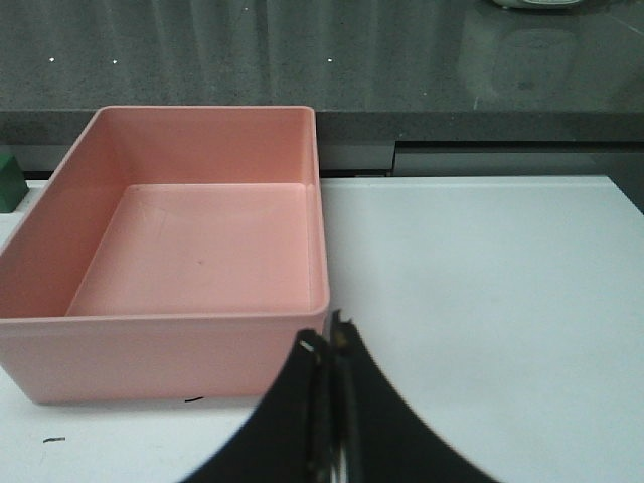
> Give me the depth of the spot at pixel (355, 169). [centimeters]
65.3 cm
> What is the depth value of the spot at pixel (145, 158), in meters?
0.592 m
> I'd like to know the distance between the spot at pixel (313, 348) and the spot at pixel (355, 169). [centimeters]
56.5 cm
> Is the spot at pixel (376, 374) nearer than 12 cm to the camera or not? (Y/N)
Y
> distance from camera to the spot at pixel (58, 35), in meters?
0.750 m
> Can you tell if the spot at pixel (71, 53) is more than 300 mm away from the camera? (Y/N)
Y
